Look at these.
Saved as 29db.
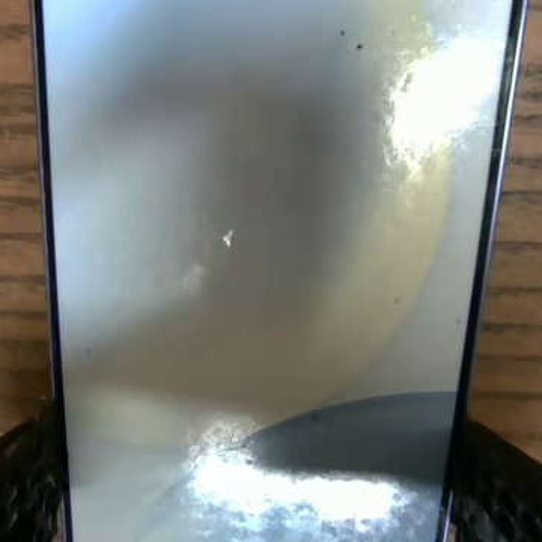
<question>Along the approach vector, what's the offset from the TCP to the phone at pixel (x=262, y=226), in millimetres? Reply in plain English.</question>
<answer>Around 10 mm to go.</answer>
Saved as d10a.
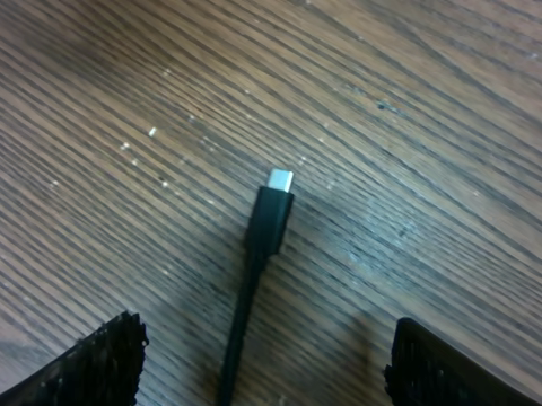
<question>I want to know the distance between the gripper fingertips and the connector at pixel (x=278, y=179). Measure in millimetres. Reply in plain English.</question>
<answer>Close to 50 mm.</answer>
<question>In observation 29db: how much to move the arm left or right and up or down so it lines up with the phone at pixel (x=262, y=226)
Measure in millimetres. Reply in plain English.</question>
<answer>Adjust 1 mm right and 42 mm up.</answer>
